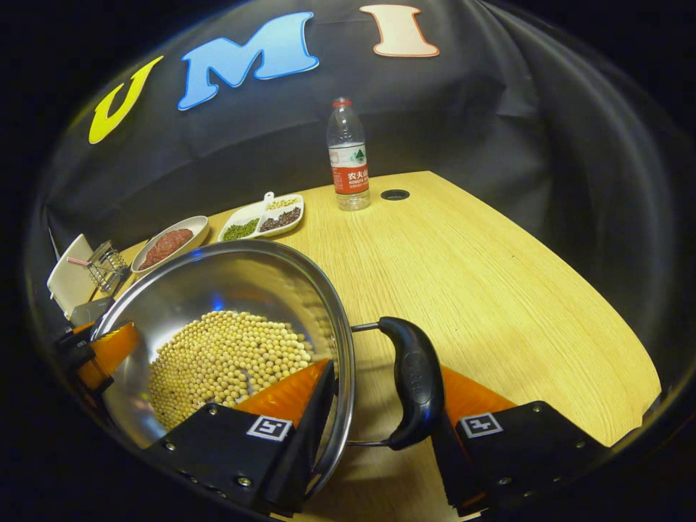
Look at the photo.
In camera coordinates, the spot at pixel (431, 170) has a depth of 0.520m.
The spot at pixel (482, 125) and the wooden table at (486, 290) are 0.509m apart.
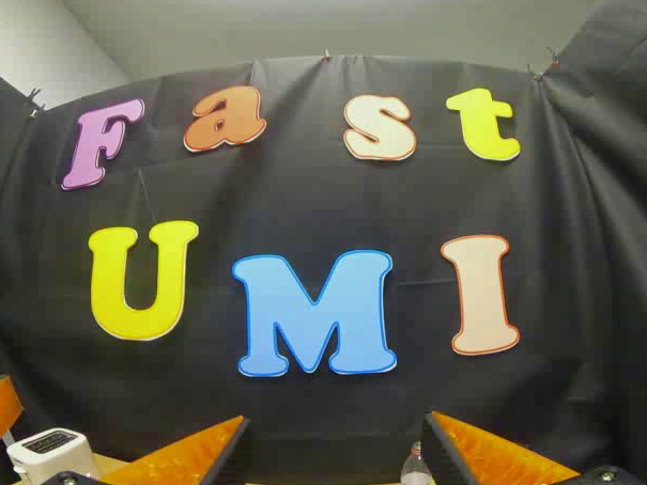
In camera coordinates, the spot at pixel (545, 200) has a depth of 0.732m.
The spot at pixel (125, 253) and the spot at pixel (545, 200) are 1.048m apart.
